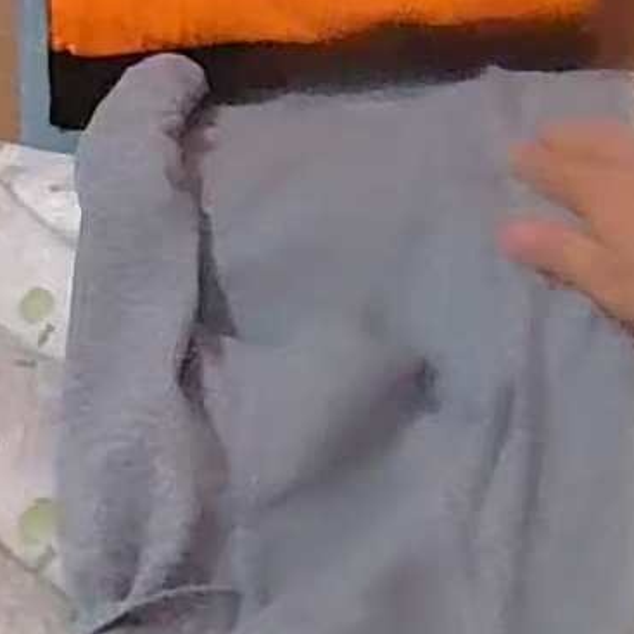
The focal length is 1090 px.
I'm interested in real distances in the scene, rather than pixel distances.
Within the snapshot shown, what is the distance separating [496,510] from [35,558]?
0.156 metres

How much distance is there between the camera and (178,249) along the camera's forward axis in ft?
1.458

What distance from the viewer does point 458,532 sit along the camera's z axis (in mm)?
373

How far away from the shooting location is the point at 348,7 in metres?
0.566

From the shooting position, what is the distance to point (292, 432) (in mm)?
421

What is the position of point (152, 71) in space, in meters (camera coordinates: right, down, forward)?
(-0.083, -0.124, 0.548)

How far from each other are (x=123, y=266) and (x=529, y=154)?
0.181 metres

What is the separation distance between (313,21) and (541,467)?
0.940 feet

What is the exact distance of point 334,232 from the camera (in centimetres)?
47.0

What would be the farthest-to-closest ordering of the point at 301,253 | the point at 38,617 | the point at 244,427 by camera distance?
the point at 301,253 → the point at 244,427 → the point at 38,617

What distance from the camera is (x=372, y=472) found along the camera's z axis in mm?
403

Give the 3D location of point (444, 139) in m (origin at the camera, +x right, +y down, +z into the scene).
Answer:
(0.060, -0.083, 0.502)

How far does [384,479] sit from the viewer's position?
0.399 meters

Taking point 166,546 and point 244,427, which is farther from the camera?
point 244,427

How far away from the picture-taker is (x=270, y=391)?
0.431 metres

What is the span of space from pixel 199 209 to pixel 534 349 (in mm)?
159

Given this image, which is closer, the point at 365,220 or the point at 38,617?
the point at 38,617

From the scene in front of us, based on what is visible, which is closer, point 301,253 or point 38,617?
point 38,617

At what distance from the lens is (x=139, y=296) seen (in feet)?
1.384

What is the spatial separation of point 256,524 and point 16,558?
8.2cm

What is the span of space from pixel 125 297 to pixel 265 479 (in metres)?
0.087

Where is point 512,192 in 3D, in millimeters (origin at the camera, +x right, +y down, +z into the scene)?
(82, -52, 455)

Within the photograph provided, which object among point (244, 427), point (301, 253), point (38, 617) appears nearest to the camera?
point (38, 617)
